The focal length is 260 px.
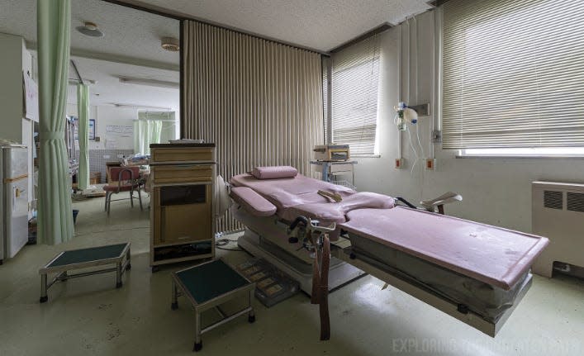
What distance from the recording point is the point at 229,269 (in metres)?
1.78

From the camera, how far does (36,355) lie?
133 cm

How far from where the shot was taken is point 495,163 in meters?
2.39

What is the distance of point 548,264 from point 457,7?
2.44 meters

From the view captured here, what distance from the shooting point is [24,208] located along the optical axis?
2.69 meters

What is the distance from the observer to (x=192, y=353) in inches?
53.6

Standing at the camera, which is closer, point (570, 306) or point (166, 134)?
point (570, 306)

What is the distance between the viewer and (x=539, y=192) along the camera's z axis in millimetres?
2082

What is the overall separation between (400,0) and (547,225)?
238 centimetres

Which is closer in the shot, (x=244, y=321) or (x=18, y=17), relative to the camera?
(x=244, y=321)

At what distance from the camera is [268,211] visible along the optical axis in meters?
1.78

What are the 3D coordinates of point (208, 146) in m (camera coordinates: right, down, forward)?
(-0.76, -0.29, 2.39)

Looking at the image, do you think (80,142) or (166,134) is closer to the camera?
(80,142)

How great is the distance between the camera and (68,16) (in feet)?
6.55

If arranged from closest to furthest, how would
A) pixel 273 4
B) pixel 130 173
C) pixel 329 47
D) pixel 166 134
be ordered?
pixel 273 4 < pixel 329 47 < pixel 130 173 < pixel 166 134

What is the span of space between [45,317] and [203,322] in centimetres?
98

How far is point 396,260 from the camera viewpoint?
1.24 m

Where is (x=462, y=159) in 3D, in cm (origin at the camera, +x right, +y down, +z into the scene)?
(168, -19, 259)

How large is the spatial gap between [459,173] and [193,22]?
325 centimetres

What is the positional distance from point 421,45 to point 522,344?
2743 mm

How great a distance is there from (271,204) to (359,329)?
37.6 inches

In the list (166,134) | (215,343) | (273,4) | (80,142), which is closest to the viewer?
(215,343)

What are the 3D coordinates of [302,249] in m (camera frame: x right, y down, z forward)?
(0.07, 0.49, 1.79)
